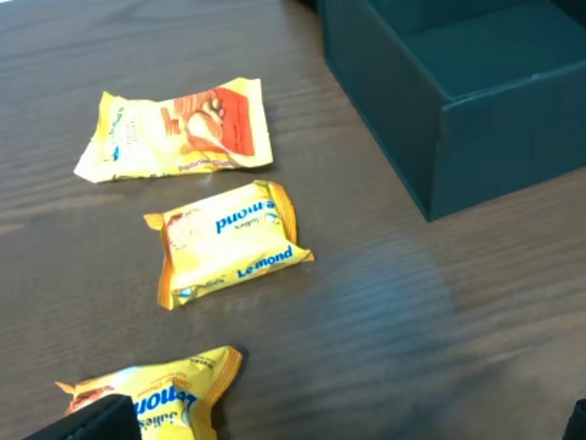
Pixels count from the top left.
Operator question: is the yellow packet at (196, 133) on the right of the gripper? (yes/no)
no
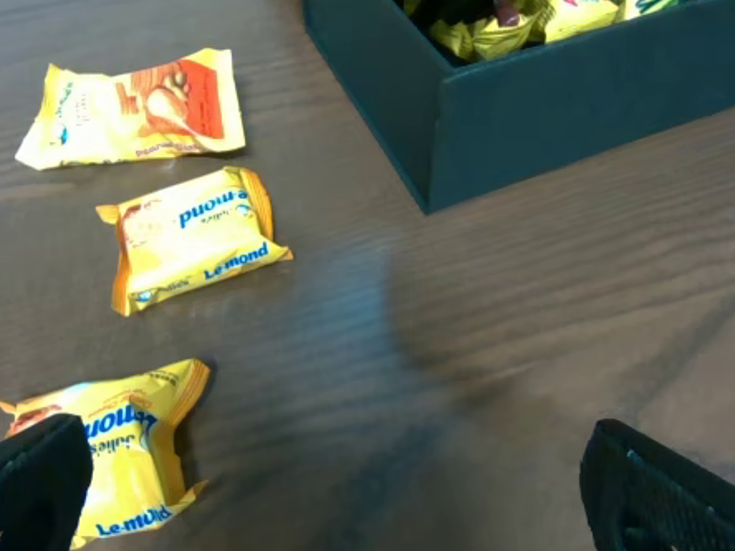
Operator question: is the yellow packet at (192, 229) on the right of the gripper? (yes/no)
no
